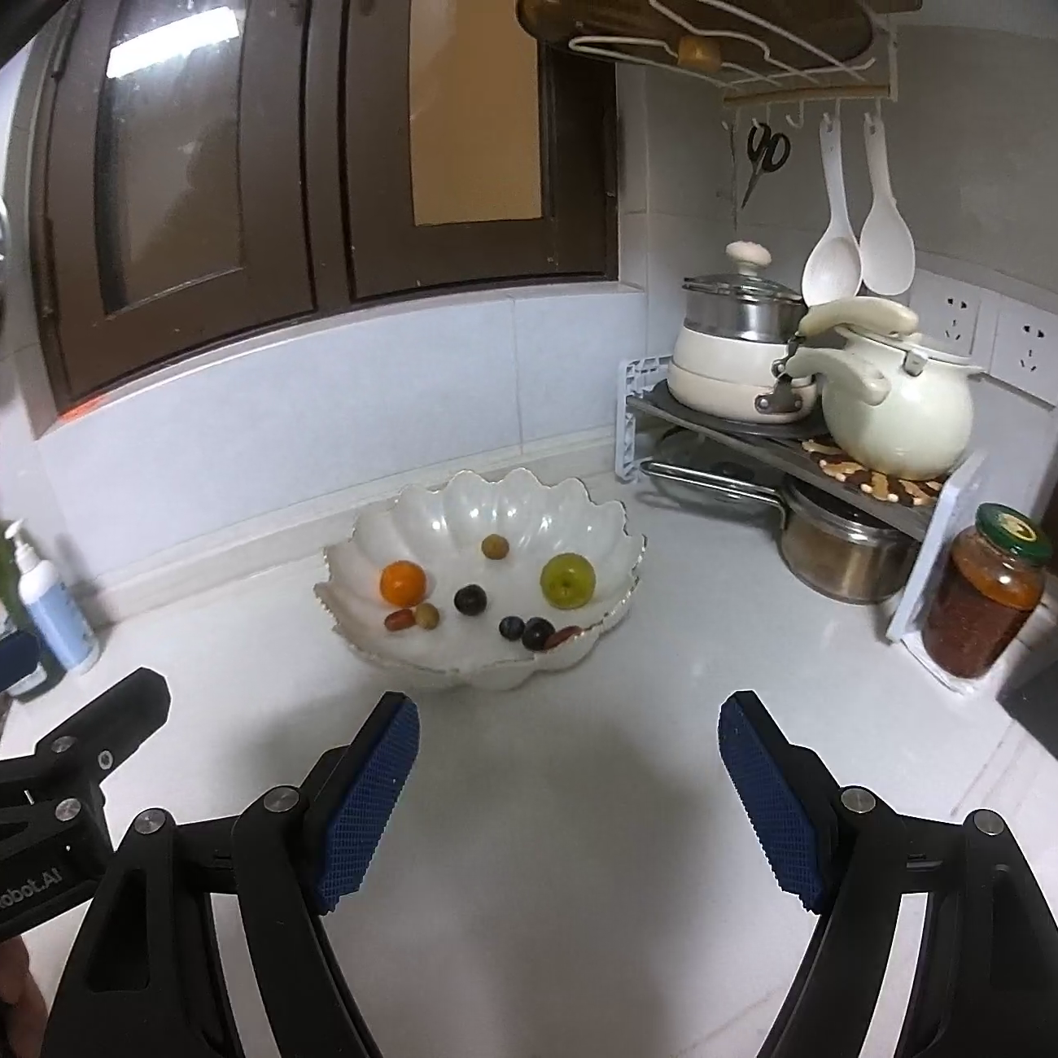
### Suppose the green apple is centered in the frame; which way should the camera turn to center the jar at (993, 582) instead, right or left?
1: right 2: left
1

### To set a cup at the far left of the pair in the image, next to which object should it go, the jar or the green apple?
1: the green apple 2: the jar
1

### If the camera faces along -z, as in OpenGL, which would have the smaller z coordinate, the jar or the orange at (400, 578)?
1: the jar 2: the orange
2

